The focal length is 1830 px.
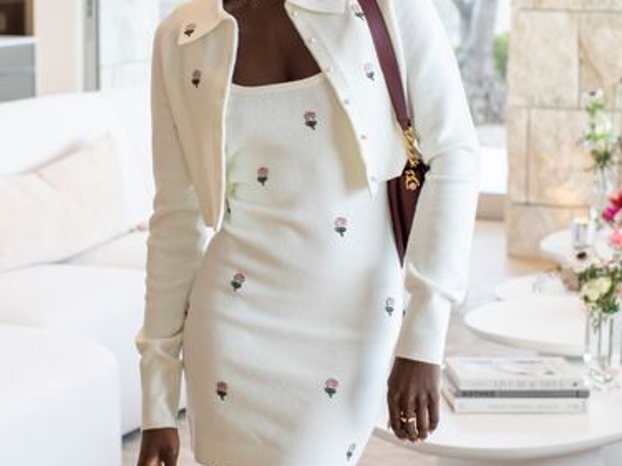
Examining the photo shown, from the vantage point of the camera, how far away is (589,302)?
427 centimetres

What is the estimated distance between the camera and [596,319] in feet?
14.1

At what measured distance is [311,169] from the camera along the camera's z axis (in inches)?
90.8

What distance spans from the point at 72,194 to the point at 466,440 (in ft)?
6.27

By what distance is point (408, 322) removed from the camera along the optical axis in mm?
2292

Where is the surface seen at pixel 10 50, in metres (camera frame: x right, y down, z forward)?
(-1.34, -0.82, 8.12)

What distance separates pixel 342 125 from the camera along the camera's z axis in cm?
230

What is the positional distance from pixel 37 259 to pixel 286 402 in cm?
297

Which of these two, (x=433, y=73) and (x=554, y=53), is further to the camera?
(x=554, y=53)

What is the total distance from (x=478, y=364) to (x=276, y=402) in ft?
6.25

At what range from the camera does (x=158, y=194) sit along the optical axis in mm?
2448

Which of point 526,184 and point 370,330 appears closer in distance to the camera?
point 370,330

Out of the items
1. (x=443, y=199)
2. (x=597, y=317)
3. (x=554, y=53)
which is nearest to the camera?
(x=443, y=199)

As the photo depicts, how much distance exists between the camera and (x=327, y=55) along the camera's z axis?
2.29 m

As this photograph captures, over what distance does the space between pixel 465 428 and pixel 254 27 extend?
180 cm

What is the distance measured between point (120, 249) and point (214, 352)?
3152 mm

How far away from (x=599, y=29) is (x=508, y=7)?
1.01 metres

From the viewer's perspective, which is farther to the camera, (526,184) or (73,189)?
(526,184)

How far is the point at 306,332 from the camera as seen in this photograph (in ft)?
7.63

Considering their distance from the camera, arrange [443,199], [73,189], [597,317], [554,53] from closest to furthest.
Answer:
[443,199] < [597,317] < [73,189] < [554,53]

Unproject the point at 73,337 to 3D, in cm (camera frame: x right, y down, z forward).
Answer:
(-56, 25, 431)

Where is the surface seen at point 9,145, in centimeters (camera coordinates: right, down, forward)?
(-92, -27, 552)

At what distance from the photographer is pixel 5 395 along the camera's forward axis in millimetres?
3855
